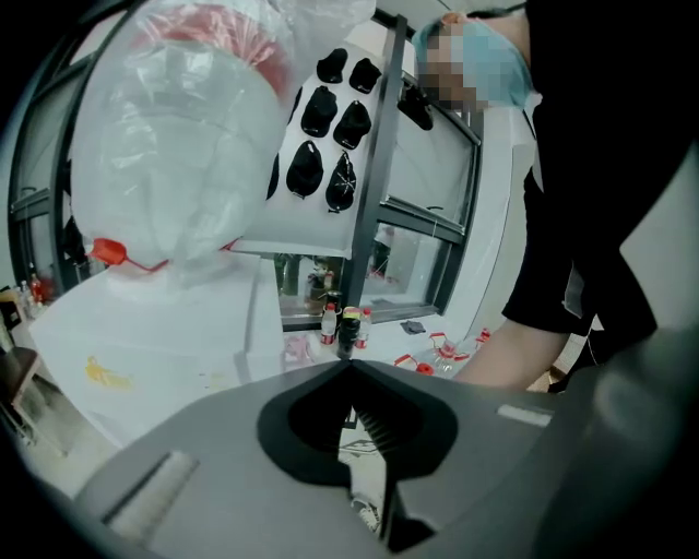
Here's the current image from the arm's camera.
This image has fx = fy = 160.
(1) Quick one: point 406,190 or point 368,142, which is farther out from the camera?
Solution: Farther: point 406,190
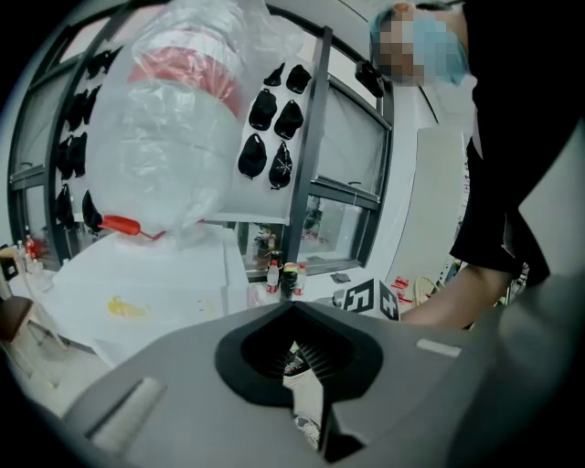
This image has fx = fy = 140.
(2) Quick one: point 225,257 or point 273,232, which is farther out from the camera?
Solution: Farther: point 273,232
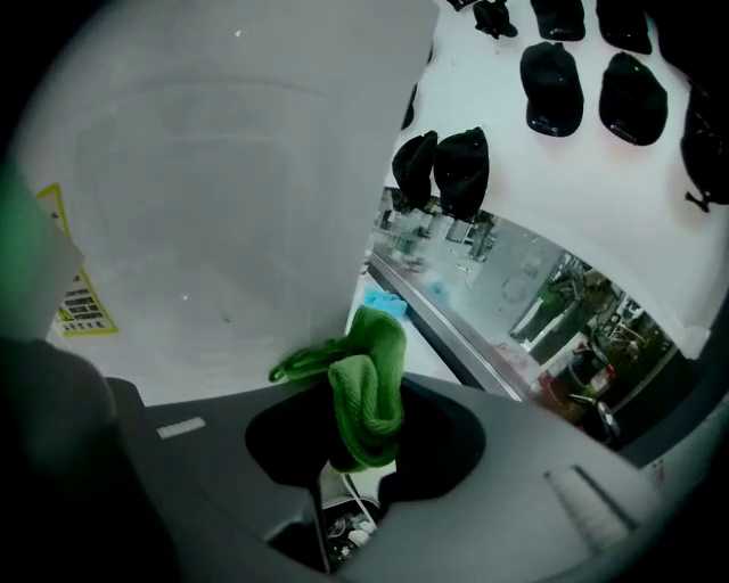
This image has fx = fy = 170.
(3) Quick one: the cloth at 368,392 or point 443,362, which is farther out from the camera?
Solution: Farther: point 443,362
